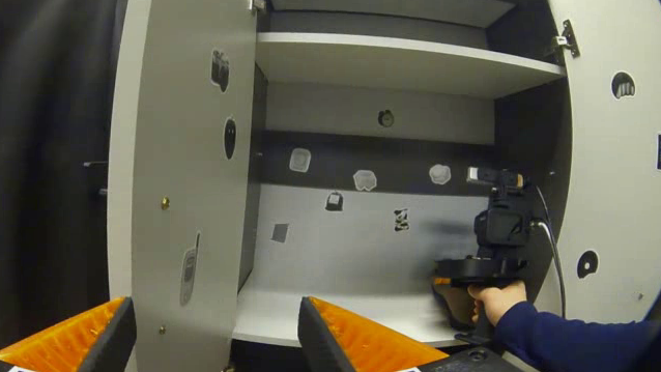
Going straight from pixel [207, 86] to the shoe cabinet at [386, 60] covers 32 cm.
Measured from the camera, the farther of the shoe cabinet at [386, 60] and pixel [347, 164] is pixel [347, 164].
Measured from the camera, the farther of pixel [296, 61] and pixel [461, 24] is pixel [461, 24].
